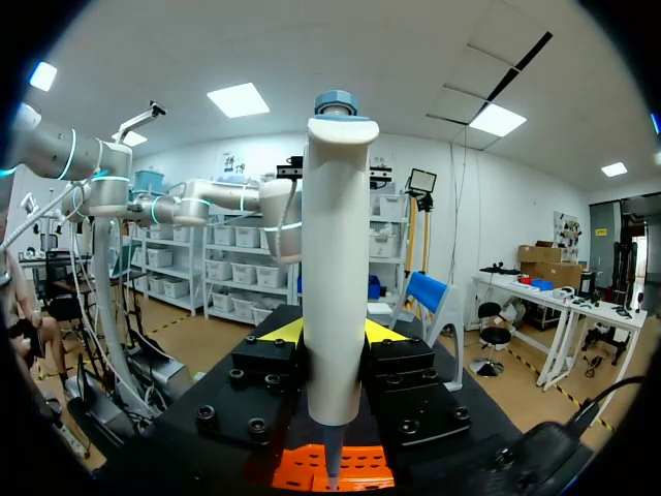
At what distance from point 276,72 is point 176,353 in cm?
277.3

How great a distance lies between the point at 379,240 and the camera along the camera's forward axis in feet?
6.993

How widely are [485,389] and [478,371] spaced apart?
0.876ft

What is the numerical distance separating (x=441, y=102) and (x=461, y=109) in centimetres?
26.5

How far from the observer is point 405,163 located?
2.704m

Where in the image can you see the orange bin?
[362, 468]

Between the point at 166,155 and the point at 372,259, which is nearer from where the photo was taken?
the point at 372,259

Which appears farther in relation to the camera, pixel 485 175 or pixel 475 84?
pixel 485 175

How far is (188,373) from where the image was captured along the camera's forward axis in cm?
92.7

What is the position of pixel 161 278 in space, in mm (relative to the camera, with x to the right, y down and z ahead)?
(-2701, 576, 2566)

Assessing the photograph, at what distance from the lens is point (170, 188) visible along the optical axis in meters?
2.484

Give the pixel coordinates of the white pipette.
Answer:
(336, 258)

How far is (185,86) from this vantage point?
1.458 metres

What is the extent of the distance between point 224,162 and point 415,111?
2758 millimetres

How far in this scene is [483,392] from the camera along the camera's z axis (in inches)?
13.44

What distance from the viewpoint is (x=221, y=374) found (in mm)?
419

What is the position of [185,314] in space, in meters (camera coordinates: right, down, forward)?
(-1.994, 0.974, 2.284)

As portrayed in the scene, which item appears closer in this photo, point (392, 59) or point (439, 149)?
point (392, 59)

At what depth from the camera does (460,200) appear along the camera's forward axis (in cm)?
264.9
